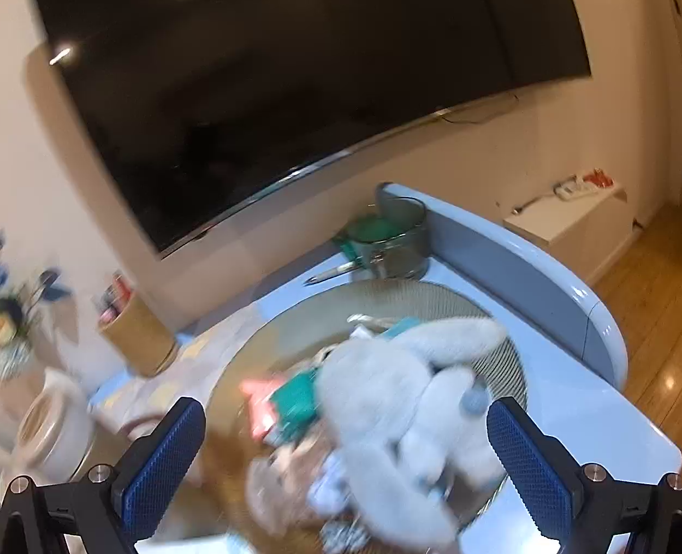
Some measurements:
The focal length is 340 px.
How far away from the viewer does pixel column 523, row 219 sit, in millimeters? Just the number.
736
I need the actual distance from pixel column 213, row 241 to pixel column 215, row 145, not the on-screen one. (Unit: millimeters) Just the number.
192
Estimate how far from the lens pixel column 386, row 533 is. (Unit: millimeters) Just the number.
128
Distance of pixel column 400, row 374 from the lens, in millimeters? Just the number.
191
How far apart are pixel column 400, row 374 and pixel column 523, row 219 in real space, point to point, in millimeters? Just the number.
714
Looking at this photo, what's the depth of pixel column 304, row 189, in millimeters? Just the number.
537
Along the viewing direction, how far away is pixel column 121, row 439, in millimeters? Just the number.
188
